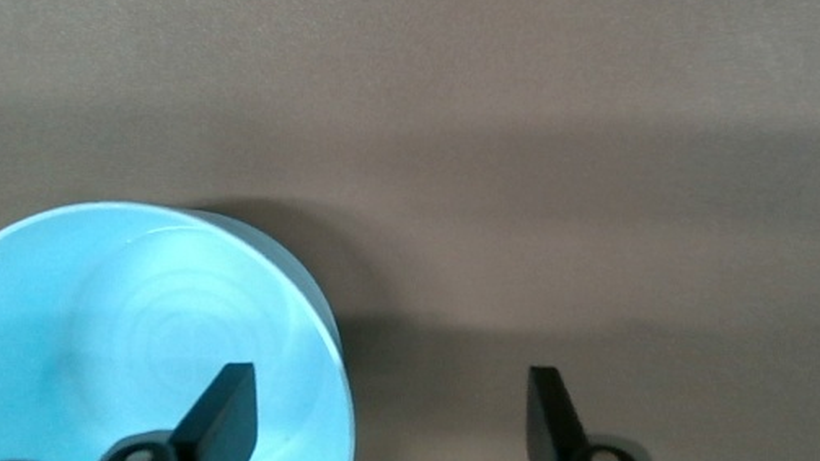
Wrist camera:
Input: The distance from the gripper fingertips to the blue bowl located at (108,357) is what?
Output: 10.8 centimeters
